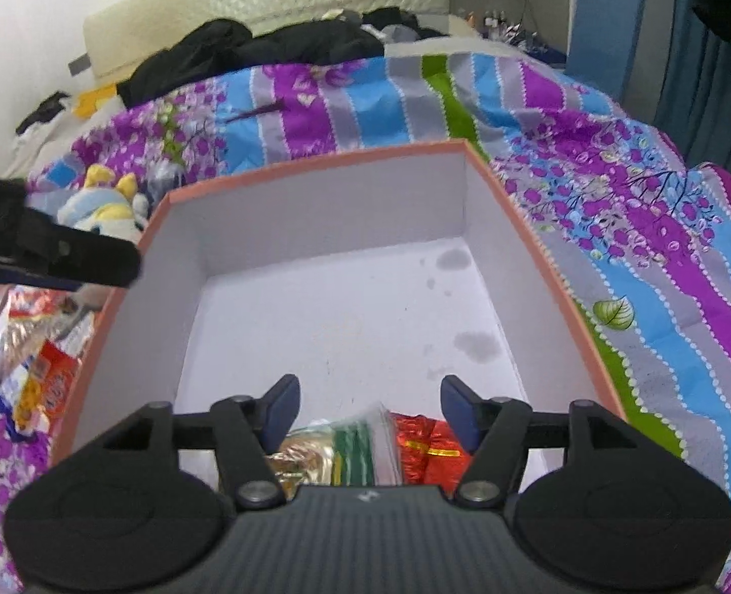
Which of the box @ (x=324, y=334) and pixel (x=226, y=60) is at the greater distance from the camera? Pixel (x=226, y=60), I'd say.
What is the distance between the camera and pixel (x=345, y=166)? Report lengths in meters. I'd estimate 0.343 meters.
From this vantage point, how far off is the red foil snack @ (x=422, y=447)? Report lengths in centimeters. Looks like 24.3 centimeters.
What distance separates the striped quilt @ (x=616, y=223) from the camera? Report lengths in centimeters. Somewhere near 38.2 centimeters.
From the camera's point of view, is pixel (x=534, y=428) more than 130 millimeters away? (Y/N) N
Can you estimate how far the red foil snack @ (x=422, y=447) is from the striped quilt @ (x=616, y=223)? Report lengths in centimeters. That's roughly 36.1 centimeters.
